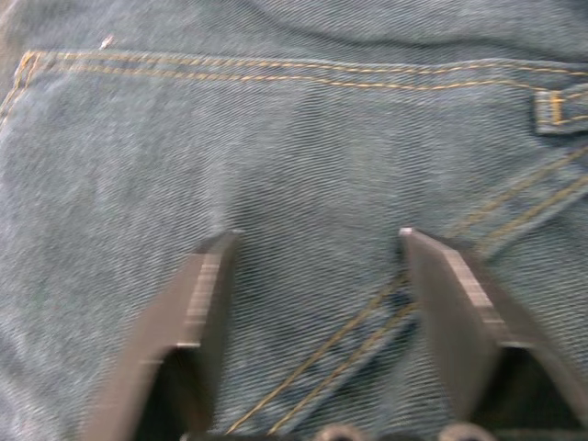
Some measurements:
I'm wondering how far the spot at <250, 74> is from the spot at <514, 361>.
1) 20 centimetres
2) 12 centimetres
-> 2
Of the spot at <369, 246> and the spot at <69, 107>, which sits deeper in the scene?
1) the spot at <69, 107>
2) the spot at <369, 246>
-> 1
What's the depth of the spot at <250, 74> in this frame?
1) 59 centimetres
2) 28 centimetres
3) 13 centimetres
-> 3
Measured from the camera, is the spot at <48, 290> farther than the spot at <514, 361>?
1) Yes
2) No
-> 1
